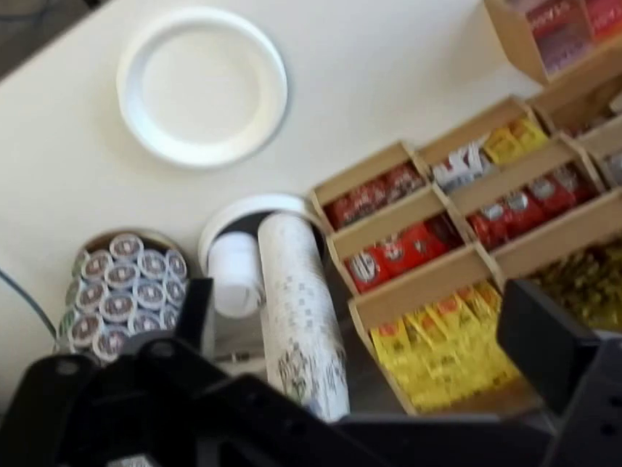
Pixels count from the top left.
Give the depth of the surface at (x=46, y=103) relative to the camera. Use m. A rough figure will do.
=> Approx. 0.68 metres.
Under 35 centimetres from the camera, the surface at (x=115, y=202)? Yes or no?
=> No.
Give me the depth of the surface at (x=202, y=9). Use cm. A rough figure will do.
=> Approx. 64 centimetres.
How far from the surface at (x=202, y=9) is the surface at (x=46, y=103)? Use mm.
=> Approx. 244 millimetres.
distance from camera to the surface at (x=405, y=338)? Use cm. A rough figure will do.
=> Approx. 63 centimetres.
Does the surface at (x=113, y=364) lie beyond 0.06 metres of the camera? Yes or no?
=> Yes.
